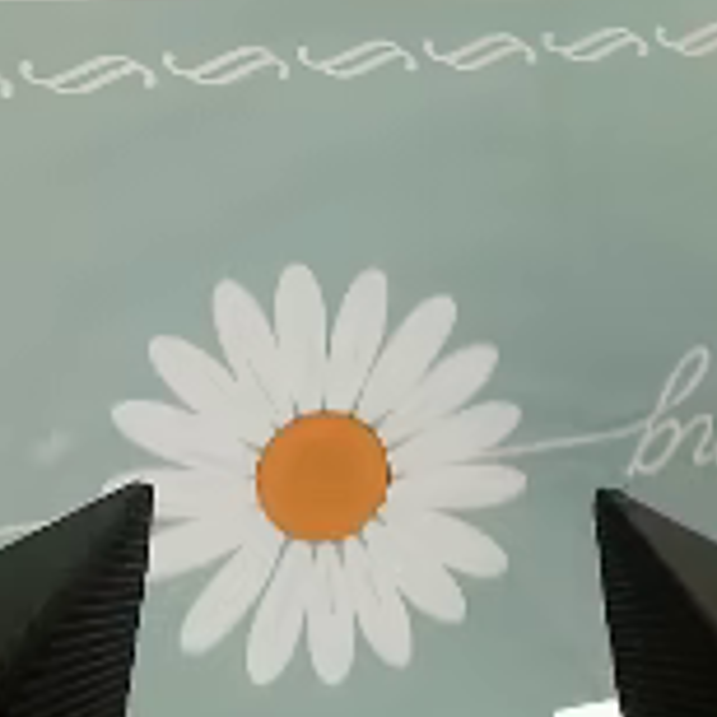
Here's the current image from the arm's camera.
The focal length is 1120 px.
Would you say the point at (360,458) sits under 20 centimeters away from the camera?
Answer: no
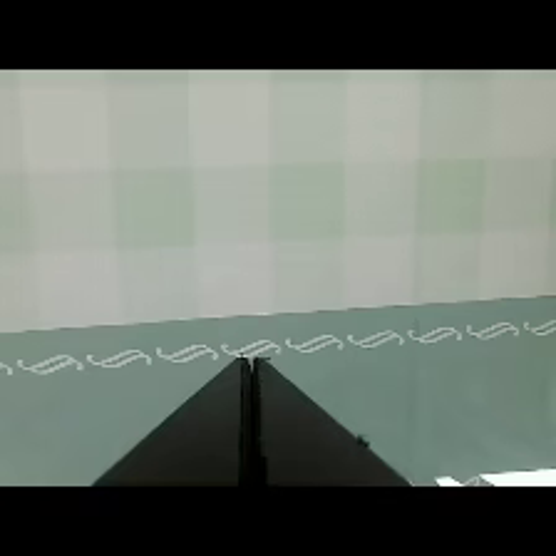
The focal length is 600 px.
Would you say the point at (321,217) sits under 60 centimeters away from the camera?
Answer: yes
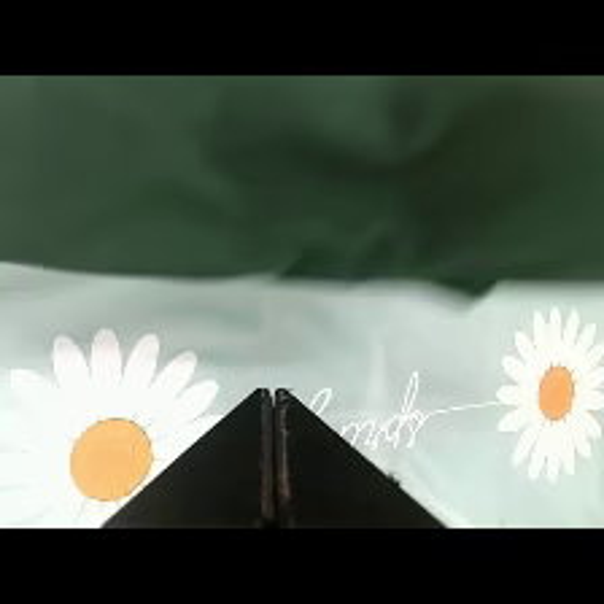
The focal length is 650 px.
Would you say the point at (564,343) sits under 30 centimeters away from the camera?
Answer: no
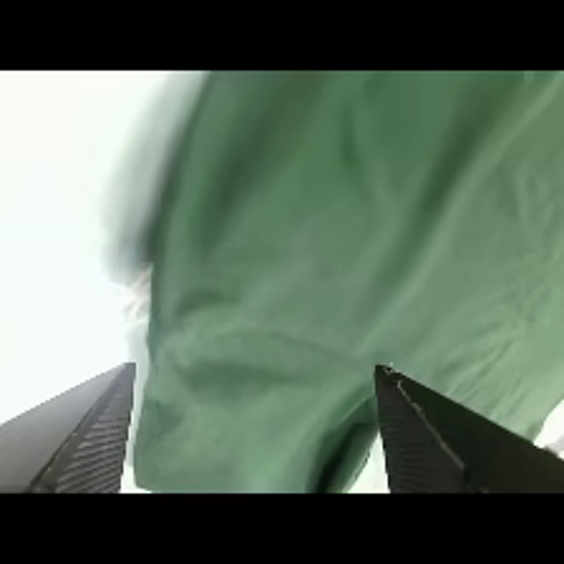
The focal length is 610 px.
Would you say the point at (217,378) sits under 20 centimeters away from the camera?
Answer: no
